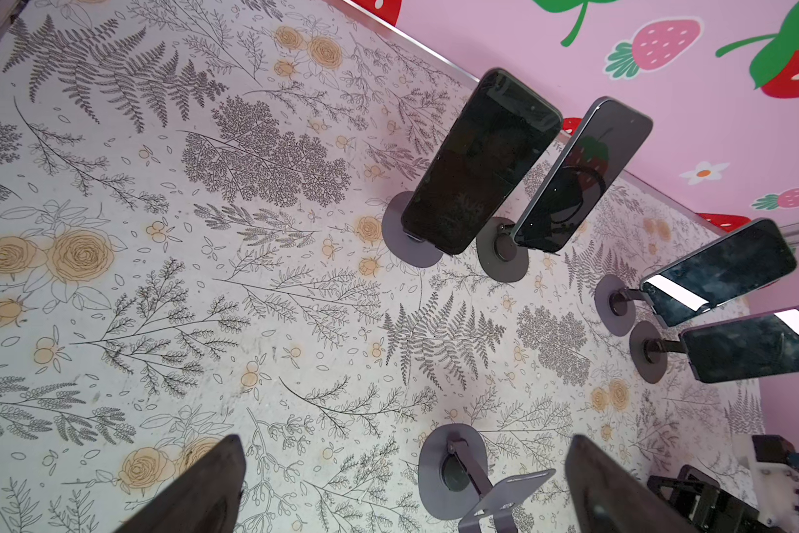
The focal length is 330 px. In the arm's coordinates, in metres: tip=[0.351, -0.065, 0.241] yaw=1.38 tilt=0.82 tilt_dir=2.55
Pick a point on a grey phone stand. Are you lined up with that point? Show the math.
Grey phone stand: pixel (502, 495)
Where the gripper would land if lowered straight down: (304, 394)
Gap right in the picture ≈ 0.147 m
Gap up in the picture ≈ -0.070 m
Picture right, in the arm's axes = (cos(yaw), sin(yaw)) = (cos(1.38), sin(1.38)) = (0.190, 0.982)
Picture up, in the arm's axes = (-sin(yaw), cos(yaw)) = (-0.982, 0.190)
Move = gap right * picture right + gap up * picture up = 0.147 * (0.190, 0.982) + (-0.070) * (-0.982, 0.190) = (0.097, 0.131) m
New position = tip + move = (0.351, -0.065) + (0.097, 0.131) = (0.448, 0.066) m
Length of the move = sqrt(0.097^2 + 0.131^2) = 0.163 m
Lined up (within 0.02 m)? 0.163 >= 0.02, so no
